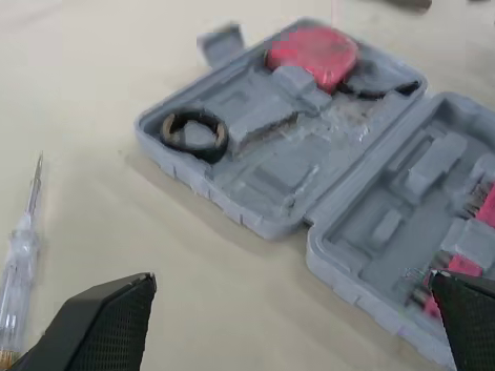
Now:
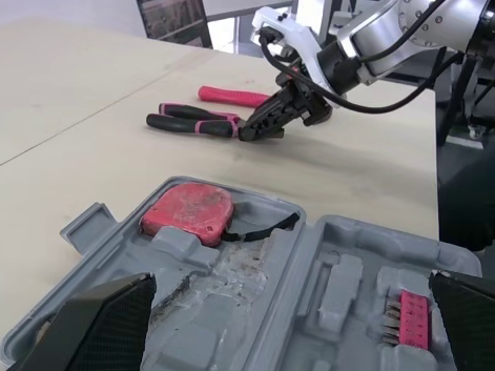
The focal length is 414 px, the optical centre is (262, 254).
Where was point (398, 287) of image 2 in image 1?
[494, 175]
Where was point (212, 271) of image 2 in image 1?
[320, 115]
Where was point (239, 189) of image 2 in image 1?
[368, 45]
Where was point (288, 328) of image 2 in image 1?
[374, 175]
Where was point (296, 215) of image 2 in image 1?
[417, 84]
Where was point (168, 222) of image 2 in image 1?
[292, 59]
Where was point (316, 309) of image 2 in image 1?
[407, 170]
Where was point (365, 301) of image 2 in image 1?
[455, 180]
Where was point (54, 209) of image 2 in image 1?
[191, 27]
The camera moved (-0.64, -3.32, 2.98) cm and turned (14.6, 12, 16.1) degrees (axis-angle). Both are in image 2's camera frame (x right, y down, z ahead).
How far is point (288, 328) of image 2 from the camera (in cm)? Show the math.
Match in image 1: (374, 175)
Lens distortion: small
Corrected for the turn = (374, 175) rotated by (-14.6, -12, -16.1) degrees = (274, 267)
Disparity in y = 267 − 328 = -61 px
Pixels from centre = 267 − 254 = 13 px
Depth = (focal length × move down − pixels from centre × move ahead) / disparity = (414 × (-3.32) − 13 × 2.98) / (-61) = (-1374.48 − 38.74) / (-61) = -1413.22 / (-61) = 23.2 cm
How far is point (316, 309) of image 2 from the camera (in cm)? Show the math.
Match in image 1: (407, 170)
Lens distortion: small
Corrected for the turn = (407, 170) rotated by (-14.6, -12, -16.1) degrees = (301, 254)
Disparity in y = 254 − 309 = -55 px
Pixels from centre = 254 − 254 = 0 px
Depth = (focal length × move down − pixels from centre × move ahead) / disparity = (414 × (-3.32) − 0 × 2.98) / (-55) = (-1374.48 − 0) / (-55) = -1374.48 / (-55) = 25.0 cm
